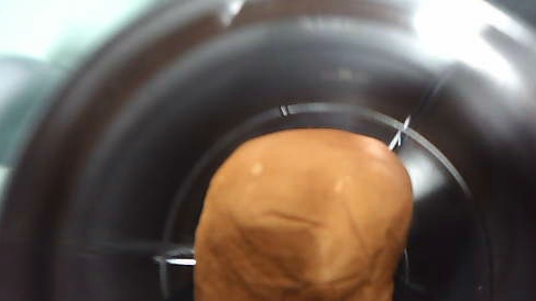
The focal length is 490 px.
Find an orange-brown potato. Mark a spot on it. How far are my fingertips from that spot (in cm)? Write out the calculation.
Where the fingertips would meet: pixel (292, 293), depth: about 12.3 cm
Orange-brown potato: pixel (301, 276), depth: about 9.0 cm
Forward = object depth - fingertip depth = 9.0 - 12.3 = -3.3 cm
Right of the fingertips: about 0.1 cm
Down from the fingertips: about -1.1 cm
Total distance = sqrt(forward^2 + right^2 + down^2) = sqrt((-3.3)^2 + 0.1^2 + (-1.1)^2) = 3.5 cm
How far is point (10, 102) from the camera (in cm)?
14.7
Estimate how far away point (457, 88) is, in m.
0.17
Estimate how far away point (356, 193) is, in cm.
9.5
